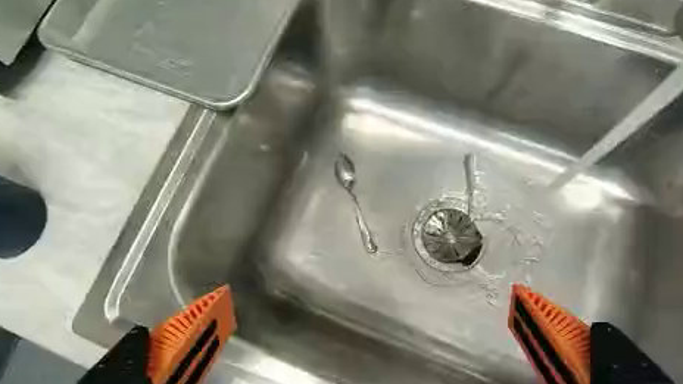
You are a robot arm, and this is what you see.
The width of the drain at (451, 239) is 9 cm.
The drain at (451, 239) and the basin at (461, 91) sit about 20 cm from each other.
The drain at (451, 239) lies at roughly 51 cm from the camera.
